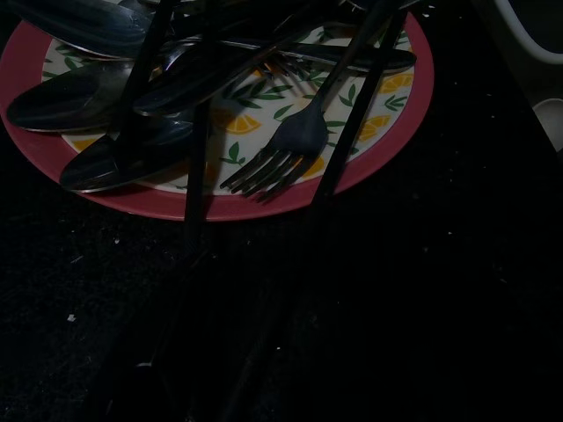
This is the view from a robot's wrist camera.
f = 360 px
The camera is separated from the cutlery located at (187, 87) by 14.3cm.
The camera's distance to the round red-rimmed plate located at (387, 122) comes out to 16.3cm.
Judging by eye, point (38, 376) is 11.6cm from the camera.
